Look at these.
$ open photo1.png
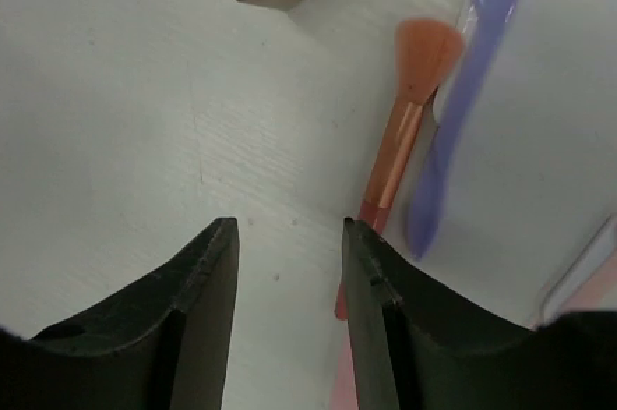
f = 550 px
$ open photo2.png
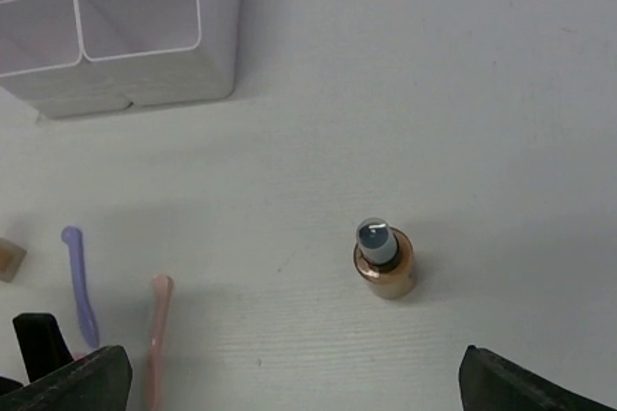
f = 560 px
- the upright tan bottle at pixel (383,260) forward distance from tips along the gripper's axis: 13.5 centimetres
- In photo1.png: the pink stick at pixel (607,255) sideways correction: 11.5 centimetres to the right
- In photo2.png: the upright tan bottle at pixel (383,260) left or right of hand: right
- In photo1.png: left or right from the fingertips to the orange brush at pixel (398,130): right
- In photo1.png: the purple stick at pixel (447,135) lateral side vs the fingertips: right
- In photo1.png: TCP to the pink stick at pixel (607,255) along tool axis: 2.0 centimetres
